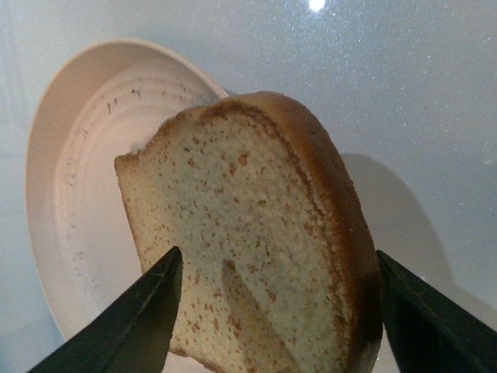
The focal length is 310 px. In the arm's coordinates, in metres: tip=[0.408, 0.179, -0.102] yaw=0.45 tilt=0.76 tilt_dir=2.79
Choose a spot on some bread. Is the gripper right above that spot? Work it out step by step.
Bread: pixel (248, 233)
Where the gripper would land: (272, 259)
Gap right in the picture ~ -0.008 m
Gap up in the picture ~ 0.007 m
Picture right, in the arm's axes = (cos(yaw), sin(yaw)) = (cos(0.45), sin(0.45)) = (0.900, 0.435)
Picture up, in the arm's axes = (-sin(yaw), cos(yaw)) = (-0.435, 0.900)
Move = gap right * picture right + gap up * picture up = -0.008 * (0.900, 0.435) + 0.007 * (-0.435, 0.900) = (-0.010, 0.003) m
Target = tip + move = (0.408, 0.179) + (-0.010, 0.003) = (0.398, 0.182) m
Distance to move = sqrt((-0.010)**2 + 0.003**2) = 0.010 m
Lined up (within 0.02 m)? 0.010 < 0.02, so yes
